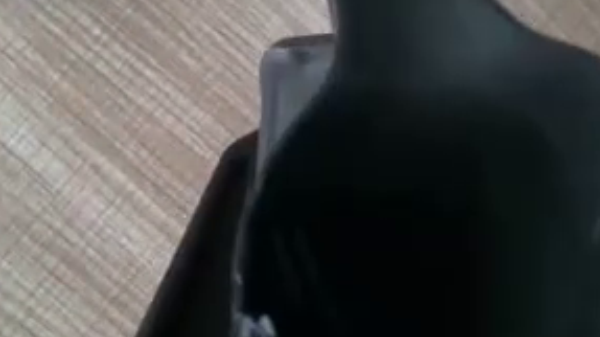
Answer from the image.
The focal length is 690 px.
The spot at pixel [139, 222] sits 6 inches from the camera.
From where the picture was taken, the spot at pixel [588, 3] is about 7 inches away.
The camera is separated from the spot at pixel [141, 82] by 6 inches.
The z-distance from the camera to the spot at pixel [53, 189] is 6 inches.
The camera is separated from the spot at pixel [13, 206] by 6 inches.
